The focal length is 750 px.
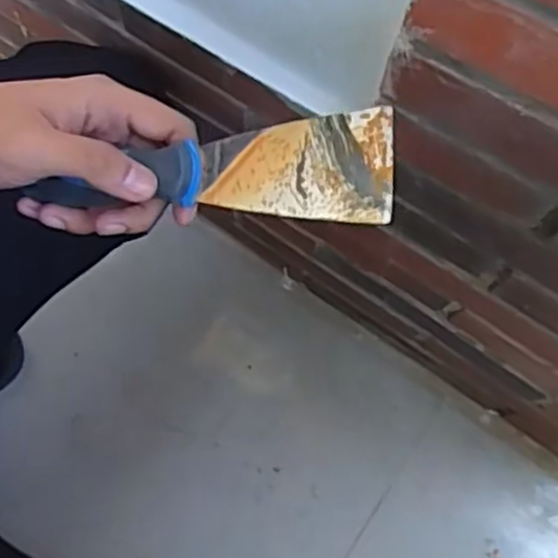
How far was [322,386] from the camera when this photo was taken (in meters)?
0.88

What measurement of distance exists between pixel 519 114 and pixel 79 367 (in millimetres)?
642

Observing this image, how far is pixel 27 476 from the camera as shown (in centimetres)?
84.1

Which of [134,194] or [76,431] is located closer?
[134,194]

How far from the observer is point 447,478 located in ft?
2.76

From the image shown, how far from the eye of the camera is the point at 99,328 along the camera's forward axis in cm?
89.2

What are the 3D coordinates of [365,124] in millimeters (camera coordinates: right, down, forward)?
(37, -66, 318)

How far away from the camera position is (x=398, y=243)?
63.6 centimetres

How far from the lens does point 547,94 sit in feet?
1.16

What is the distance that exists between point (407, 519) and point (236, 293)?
0.982 feet

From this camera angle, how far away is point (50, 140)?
0.33 m

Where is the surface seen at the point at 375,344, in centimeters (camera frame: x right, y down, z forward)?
(10.8, 7.2, 89.2)

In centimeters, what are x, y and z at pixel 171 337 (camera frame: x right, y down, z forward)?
(-12.8, 6.7, 89.8)

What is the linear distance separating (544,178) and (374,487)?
0.51 m

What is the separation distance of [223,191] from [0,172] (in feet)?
0.34

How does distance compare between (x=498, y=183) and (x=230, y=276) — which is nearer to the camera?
(x=498, y=183)

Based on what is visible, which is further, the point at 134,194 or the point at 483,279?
the point at 483,279

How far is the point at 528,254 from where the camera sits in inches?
19.94

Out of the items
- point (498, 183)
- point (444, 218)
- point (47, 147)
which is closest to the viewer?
point (47, 147)

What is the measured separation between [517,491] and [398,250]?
33.4 centimetres

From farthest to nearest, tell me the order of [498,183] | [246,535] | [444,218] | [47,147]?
1. [246,535]
2. [444,218]
3. [498,183]
4. [47,147]

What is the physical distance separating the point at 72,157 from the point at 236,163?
74 mm

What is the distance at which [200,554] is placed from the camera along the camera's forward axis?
32.80 inches
